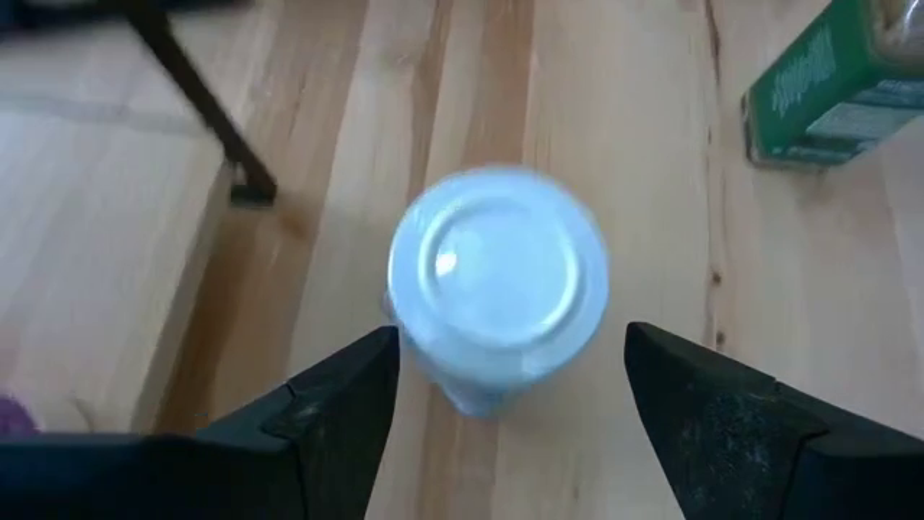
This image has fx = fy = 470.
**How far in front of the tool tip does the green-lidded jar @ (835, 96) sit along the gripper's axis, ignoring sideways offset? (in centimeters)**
About 9.2 cm.

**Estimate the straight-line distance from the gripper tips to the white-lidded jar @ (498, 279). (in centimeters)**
2.4 cm away.

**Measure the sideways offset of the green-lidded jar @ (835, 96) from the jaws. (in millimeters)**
I'd say 131 mm right.

